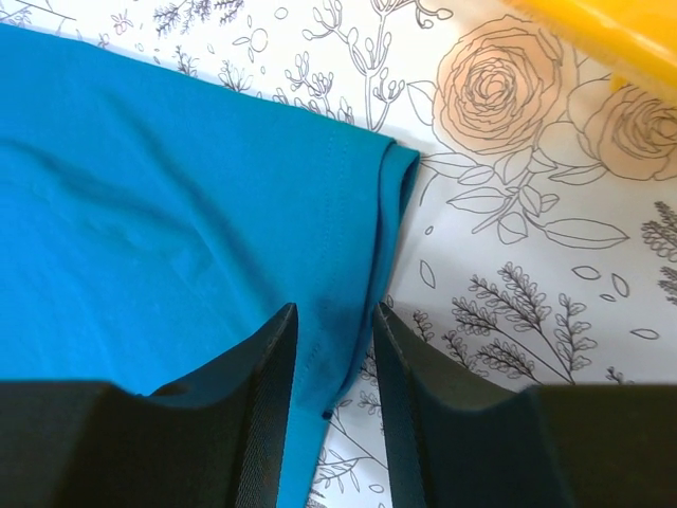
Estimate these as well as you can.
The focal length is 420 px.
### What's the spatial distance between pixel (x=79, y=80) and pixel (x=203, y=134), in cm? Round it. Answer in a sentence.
Measured point to point, pixel (x=79, y=80) and pixel (x=203, y=134) are 10 cm apart.

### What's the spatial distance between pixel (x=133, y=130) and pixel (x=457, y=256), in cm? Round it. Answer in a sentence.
Measured point to point, pixel (x=133, y=130) and pixel (x=457, y=256) are 17 cm apart.

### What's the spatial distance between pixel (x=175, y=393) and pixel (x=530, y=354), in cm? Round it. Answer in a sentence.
Measured point to point, pixel (x=175, y=393) and pixel (x=530, y=354) are 10 cm apart.

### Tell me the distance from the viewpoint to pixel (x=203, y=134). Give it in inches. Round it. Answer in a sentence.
Pixel (x=203, y=134) has a depth from the camera of 7 in.

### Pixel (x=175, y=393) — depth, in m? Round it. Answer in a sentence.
Looking through the camera, pixel (x=175, y=393) is about 0.07 m away.

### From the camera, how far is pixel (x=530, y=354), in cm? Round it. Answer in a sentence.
The distance between the lens and pixel (x=530, y=354) is 13 cm.

